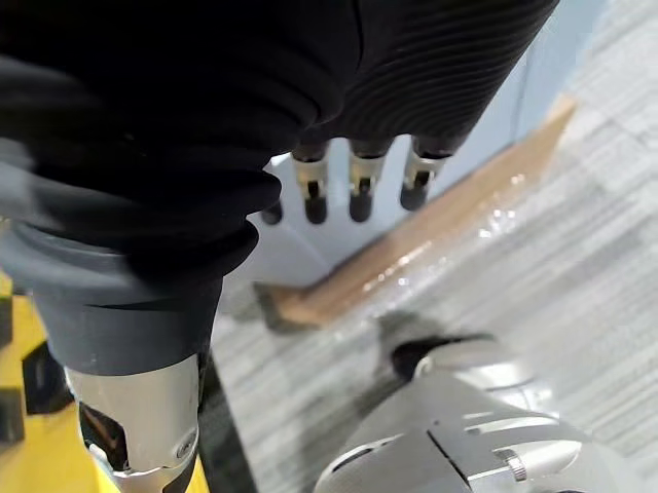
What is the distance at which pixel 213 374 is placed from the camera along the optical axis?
0.702m

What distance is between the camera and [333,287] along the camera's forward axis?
0.525m

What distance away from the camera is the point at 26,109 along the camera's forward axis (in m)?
0.040

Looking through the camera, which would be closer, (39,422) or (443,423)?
(443,423)

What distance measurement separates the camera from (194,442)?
3.64 inches

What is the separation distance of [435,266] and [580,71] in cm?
43.7

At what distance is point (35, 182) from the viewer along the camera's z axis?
44mm

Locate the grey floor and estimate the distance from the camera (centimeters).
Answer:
(536, 236), 52.8 centimeters

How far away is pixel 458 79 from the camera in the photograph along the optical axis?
7.4 centimetres

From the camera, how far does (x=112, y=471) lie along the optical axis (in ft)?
0.249

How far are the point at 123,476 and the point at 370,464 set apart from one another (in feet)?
0.502

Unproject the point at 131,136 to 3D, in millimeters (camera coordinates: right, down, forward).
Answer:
(-28, -18, 45)

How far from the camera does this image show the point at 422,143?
0.362 ft

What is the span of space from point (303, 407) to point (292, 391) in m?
0.037

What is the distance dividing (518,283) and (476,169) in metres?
0.220

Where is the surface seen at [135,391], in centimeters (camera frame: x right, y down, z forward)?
(-4.1, 2.9, 6.8)

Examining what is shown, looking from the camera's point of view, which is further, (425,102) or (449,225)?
(449,225)

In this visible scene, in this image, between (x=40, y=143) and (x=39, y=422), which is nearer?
(x=40, y=143)
